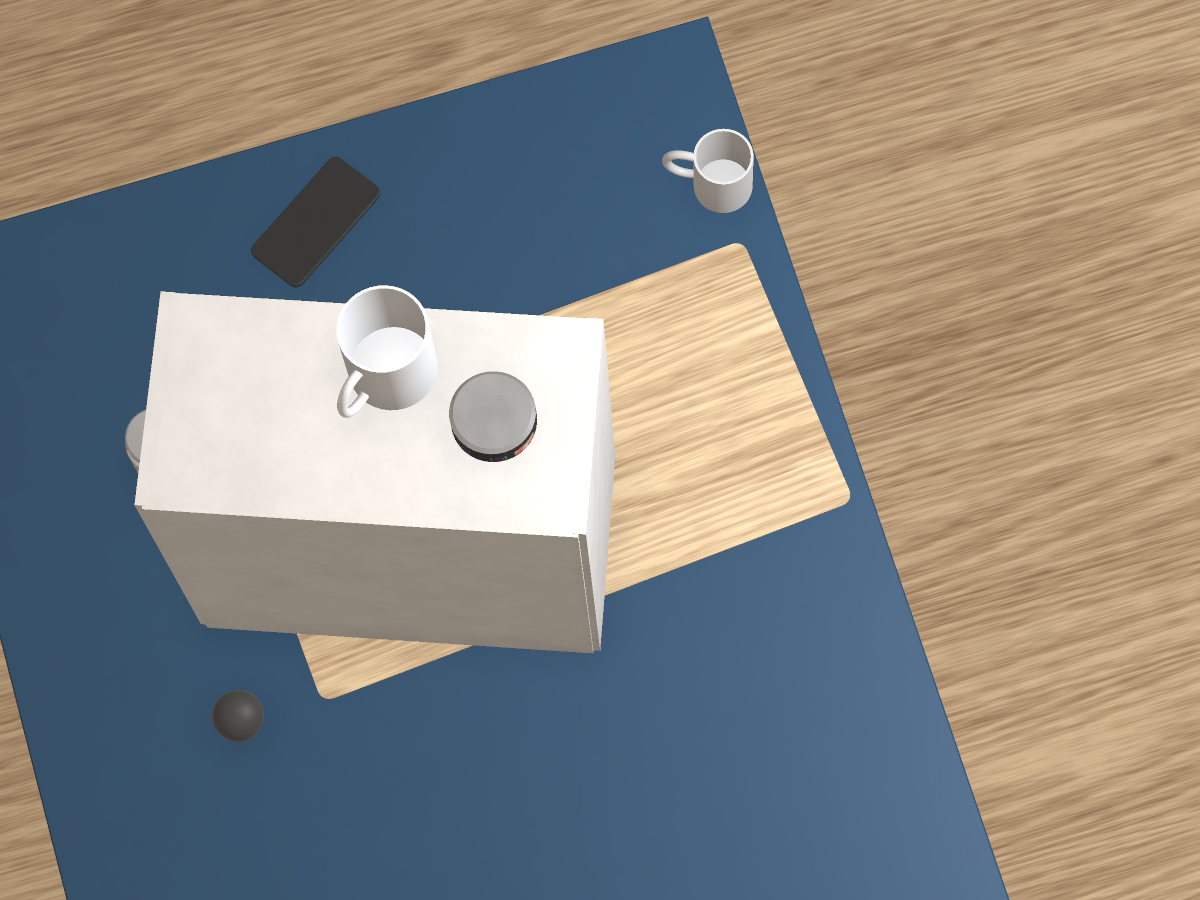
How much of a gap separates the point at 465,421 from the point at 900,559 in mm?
1251

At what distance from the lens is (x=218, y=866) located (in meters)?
3.707

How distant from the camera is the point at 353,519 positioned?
3338 mm

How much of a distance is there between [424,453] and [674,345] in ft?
1.926

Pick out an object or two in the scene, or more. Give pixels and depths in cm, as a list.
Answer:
- ball (237, 716): 369.9 cm
- can (493, 416): 332.8 cm

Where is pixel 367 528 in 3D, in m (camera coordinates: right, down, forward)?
(-0.228, 0.077, 3.352)

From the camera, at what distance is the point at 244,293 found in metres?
3.907

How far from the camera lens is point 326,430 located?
132.52 inches

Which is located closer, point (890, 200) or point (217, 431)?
point (217, 431)

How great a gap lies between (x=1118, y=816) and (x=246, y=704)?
1236 mm

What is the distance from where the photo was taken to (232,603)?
3675 mm

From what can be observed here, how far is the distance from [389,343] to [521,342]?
13.1cm

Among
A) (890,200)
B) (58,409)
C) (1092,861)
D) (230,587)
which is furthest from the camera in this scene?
(890,200)

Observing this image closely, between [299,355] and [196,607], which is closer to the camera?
[299,355]

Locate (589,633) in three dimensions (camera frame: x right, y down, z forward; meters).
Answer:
(-0.011, 0.198, 3.681)

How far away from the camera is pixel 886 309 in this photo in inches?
179.40

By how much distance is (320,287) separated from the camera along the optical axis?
153.79 inches

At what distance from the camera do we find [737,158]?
3.919 meters
